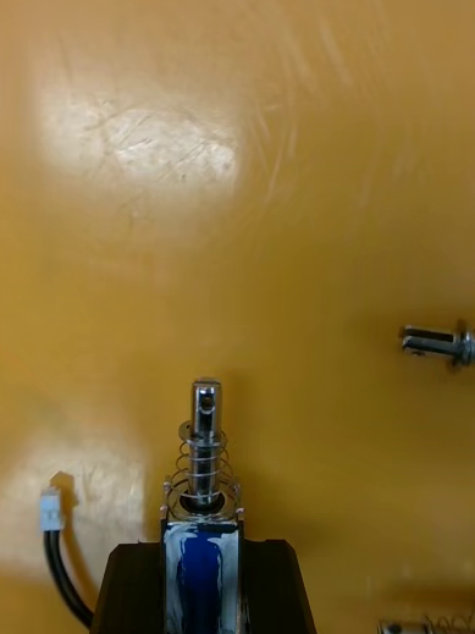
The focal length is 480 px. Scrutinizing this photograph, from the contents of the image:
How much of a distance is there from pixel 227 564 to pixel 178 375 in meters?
0.037

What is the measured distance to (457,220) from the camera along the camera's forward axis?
88mm

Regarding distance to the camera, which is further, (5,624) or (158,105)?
(5,624)

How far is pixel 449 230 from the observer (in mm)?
88

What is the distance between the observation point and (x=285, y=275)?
0.301 ft

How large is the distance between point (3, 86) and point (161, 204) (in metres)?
0.037

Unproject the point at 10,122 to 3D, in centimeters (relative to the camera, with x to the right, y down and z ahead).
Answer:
(-4.3, -3.7, 8.9)

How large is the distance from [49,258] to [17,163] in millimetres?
19

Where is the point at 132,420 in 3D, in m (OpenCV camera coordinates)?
(-0.023, 0.022, 0.101)

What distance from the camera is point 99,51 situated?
8.5 cm

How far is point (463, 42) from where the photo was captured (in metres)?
0.082

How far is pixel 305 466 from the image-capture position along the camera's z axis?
0.330 ft

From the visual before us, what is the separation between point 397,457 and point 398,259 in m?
0.040

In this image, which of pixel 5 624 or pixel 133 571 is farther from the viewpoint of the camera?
pixel 5 624

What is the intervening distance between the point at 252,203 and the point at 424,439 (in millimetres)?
58

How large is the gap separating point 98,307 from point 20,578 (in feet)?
0.244

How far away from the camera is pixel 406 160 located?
8.6 cm

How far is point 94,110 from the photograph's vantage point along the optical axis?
87mm

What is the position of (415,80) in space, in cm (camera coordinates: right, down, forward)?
(3.0, -4.0, 8.3)

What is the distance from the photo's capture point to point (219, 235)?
0.298ft

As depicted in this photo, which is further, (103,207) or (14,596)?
(14,596)
